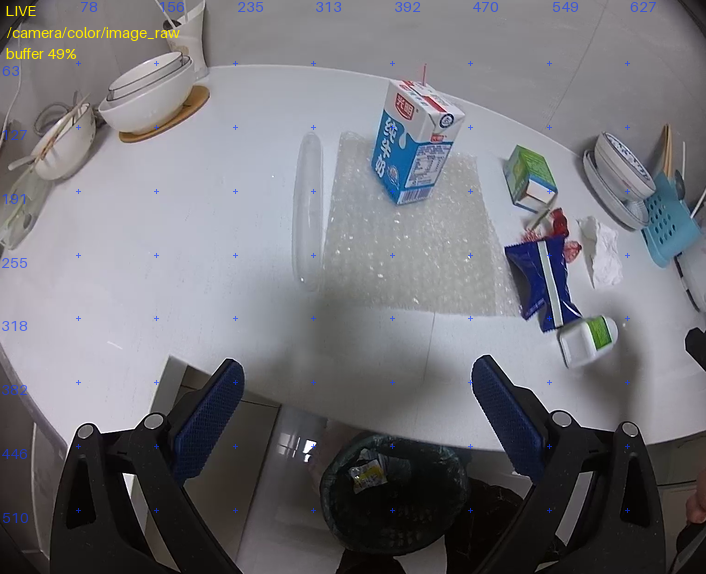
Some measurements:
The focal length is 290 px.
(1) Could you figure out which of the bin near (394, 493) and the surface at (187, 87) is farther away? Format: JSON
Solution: {"answer": "bin near (394, 493)"}
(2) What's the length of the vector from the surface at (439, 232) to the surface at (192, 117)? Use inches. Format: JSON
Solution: {"answer_in": 17}
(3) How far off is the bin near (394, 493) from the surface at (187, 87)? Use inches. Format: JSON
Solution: {"answer_in": 38}
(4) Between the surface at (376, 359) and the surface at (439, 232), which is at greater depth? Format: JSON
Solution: {"answer": "surface at (439, 232)"}
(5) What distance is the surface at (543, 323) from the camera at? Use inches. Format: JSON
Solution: {"answer_in": 9}
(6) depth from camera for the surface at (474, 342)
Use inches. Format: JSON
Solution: {"answer_in": 9}
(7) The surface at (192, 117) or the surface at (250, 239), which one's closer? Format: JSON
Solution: {"answer": "surface at (250, 239)"}
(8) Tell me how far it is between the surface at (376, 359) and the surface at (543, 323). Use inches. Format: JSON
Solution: {"answer_in": 7}
